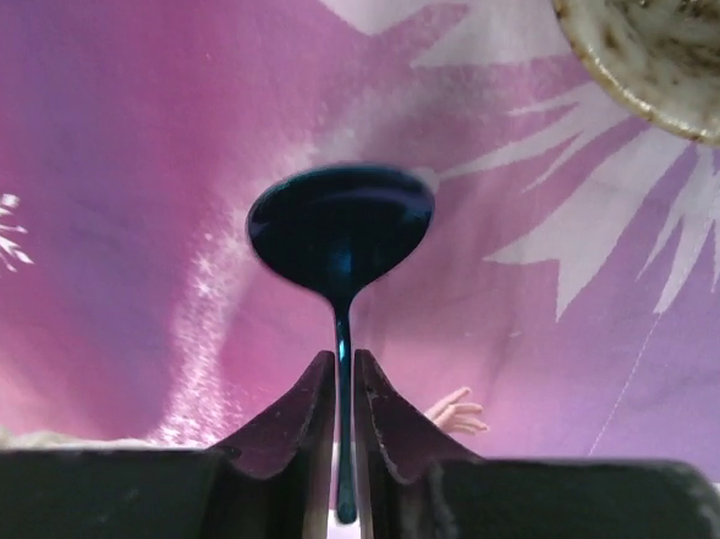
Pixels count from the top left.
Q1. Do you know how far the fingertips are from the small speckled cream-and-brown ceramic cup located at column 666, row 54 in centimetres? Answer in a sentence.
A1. It's 10.8 cm.

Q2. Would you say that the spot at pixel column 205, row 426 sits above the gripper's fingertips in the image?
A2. No.

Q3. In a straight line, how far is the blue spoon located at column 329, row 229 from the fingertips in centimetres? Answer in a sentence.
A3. The blue spoon located at column 329, row 229 is 4.9 cm away.

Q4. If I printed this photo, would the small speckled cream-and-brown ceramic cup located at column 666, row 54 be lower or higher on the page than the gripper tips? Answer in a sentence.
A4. The small speckled cream-and-brown ceramic cup located at column 666, row 54 is higher in the photo.

